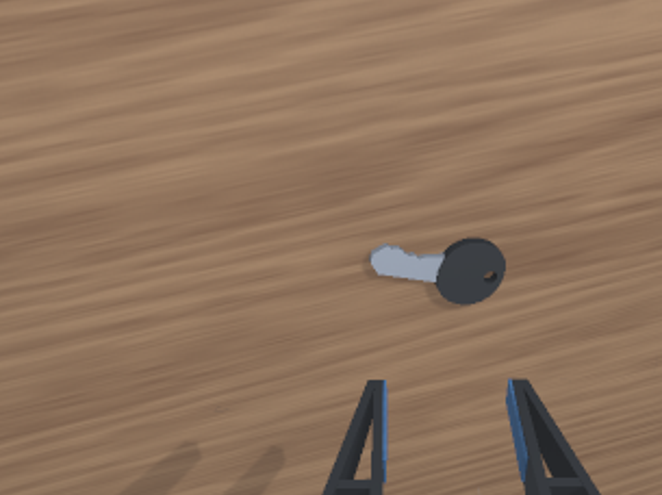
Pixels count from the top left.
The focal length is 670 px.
1. Work out how far the key near (448, 268) is from the camera's viewpoint.
18.0 cm
2. Work out how far point (18, 96) is from the camera's viewpoint.
14.6 cm
3. Work out how far point (263, 296) is from the camera's viewpoint.
17.8 cm
4. Work out how far point (615, 302) is from the camera's viewpoint.
20.0 cm
5. Work out how far point (281, 131) is from the camera's viewpoint.
15.8 cm
